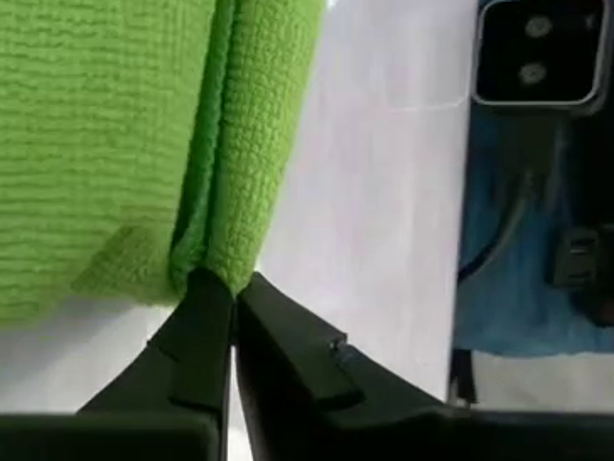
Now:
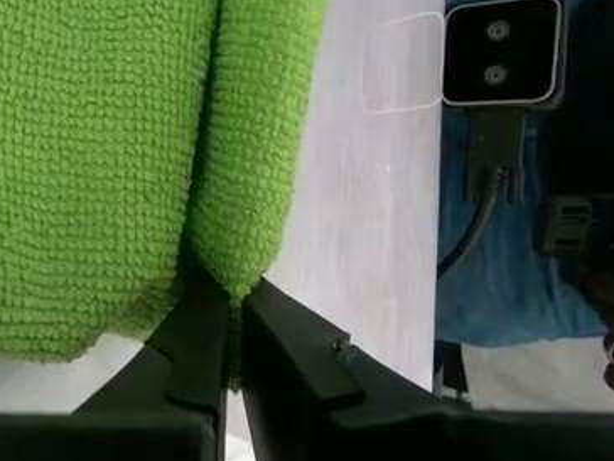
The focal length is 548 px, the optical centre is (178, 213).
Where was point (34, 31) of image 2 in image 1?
out of view
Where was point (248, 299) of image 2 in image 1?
on the gripper
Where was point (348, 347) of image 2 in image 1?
on the gripper
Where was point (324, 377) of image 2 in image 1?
on the gripper
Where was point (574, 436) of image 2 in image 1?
on the gripper
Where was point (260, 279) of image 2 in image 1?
on the gripper
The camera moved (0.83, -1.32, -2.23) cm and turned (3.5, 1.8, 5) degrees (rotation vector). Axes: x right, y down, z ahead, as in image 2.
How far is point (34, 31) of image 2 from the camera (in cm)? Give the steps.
In image 1: out of view, so can't triangulate
Depth ~ 9.6 cm
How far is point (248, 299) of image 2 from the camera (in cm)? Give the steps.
In image 1: it moves with the camera, so can't triangulate
Depth ~ 9.2 cm
